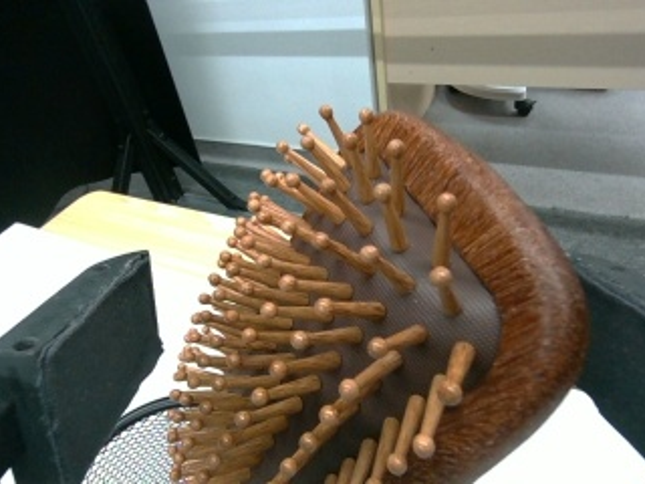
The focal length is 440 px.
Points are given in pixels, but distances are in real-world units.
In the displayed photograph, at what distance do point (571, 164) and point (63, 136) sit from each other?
5.305 feet

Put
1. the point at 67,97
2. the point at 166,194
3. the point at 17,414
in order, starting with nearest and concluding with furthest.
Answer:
1. the point at 17,414
2. the point at 67,97
3. the point at 166,194

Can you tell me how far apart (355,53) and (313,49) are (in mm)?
131

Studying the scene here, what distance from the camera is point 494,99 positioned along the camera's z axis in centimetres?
177.1

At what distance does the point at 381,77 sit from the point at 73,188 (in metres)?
1.08

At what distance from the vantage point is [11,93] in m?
1.20

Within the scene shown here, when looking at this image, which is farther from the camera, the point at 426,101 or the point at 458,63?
the point at 426,101

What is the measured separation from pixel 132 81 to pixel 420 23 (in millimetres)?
854

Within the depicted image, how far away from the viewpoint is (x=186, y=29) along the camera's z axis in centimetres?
143.2

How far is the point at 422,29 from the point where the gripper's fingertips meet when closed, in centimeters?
122.7

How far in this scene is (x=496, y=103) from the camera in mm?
1754

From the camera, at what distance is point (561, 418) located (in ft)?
0.80

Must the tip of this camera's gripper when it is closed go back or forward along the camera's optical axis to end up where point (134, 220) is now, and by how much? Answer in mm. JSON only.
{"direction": "forward", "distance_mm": 375}

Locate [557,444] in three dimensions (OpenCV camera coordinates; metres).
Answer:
(0.124, 0.108, 0.235)

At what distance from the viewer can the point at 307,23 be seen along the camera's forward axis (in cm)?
124.4

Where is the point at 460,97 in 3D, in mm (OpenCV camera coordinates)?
(573, -600, 1835)

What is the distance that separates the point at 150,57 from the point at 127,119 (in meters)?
0.21

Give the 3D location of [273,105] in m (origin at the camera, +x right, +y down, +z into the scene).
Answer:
(-0.169, -0.464, 1.487)

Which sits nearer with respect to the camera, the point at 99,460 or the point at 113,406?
the point at 113,406

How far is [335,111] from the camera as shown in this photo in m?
1.40

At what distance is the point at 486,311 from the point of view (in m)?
0.06

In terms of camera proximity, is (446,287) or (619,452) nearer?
(446,287)

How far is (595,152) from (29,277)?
1.58 m

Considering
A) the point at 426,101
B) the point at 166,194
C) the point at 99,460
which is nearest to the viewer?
the point at 99,460

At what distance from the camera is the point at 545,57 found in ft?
3.62

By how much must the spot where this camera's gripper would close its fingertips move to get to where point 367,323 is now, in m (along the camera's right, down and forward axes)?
(0.002, 0.007, -0.038)

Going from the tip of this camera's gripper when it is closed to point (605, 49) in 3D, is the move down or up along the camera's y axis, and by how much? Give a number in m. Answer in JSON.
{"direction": "up", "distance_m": 0.458}
